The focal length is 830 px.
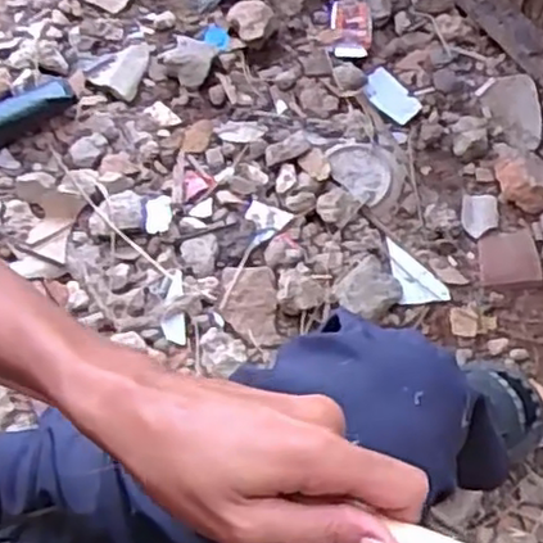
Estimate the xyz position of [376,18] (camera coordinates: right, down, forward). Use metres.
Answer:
(0.182, -0.438, 1.413)

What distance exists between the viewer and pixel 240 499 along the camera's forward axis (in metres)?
0.359

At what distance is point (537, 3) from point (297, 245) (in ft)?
1.920

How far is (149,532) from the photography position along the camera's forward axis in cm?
51.9

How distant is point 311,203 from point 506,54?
448 millimetres

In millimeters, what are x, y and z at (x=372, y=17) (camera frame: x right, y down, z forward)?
(177, -443, 1421)

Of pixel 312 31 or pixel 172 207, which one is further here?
pixel 312 31

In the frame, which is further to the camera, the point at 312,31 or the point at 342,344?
the point at 312,31

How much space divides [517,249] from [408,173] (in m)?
0.201

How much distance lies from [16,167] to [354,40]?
1.932ft

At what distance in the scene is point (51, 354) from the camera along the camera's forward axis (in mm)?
403

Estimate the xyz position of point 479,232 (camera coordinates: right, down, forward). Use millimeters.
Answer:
(305, -57, 1205)

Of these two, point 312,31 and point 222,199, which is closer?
point 222,199

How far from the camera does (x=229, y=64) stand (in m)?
1.361

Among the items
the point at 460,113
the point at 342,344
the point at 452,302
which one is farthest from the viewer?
the point at 460,113

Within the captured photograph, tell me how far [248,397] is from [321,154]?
35.89 inches

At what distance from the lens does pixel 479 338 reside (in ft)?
3.686

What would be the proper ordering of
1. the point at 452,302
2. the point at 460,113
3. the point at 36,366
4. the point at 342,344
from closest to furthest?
the point at 36,366, the point at 342,344, the point at 452,302, the point at 460,113

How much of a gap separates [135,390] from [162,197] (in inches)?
34.86

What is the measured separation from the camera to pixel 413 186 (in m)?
1.249

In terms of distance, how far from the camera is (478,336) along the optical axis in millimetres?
1125

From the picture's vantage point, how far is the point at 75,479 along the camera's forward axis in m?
0.545

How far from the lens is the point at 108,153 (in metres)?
1.286
